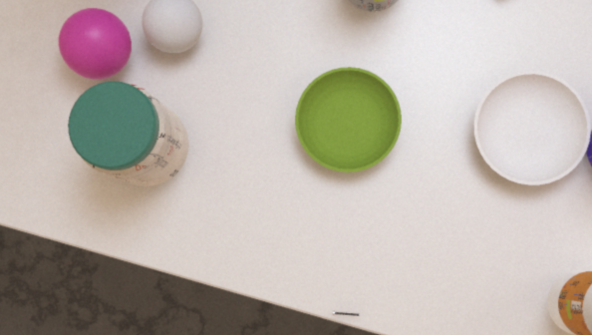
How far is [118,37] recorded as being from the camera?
0.721 metres

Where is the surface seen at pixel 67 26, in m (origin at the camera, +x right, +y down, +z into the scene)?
(-0.208, -0.128, 0.718)

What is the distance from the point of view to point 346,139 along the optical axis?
0.741 m

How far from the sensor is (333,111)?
0.745 meters

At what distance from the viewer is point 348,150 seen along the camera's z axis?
739 millimetres

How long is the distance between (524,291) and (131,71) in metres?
0.437

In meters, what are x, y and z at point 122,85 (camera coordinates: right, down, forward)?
(-0.144, -0.068, 0.648)

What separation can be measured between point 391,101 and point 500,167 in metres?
0.121

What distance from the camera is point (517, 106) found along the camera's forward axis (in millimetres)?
732

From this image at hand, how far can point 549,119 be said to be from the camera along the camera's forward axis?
728 millimetres

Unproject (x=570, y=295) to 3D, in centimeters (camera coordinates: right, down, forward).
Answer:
(23.2, 10.8, 63.7)

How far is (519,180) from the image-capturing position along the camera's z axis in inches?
27.49

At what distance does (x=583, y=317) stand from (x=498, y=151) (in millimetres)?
190

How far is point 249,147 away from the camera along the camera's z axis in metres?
0.752

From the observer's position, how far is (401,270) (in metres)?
0.725
